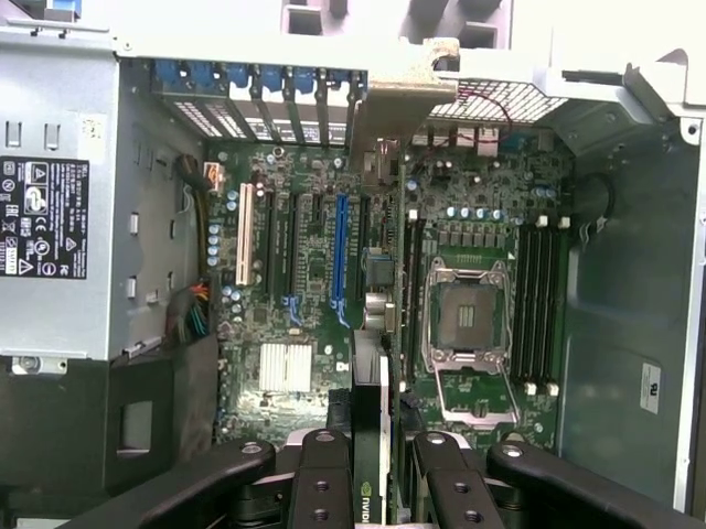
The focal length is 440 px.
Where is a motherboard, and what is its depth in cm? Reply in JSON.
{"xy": [305, 241], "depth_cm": 38.2}
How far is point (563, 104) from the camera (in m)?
0.299
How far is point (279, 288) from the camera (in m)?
0.382
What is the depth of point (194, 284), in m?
0.345
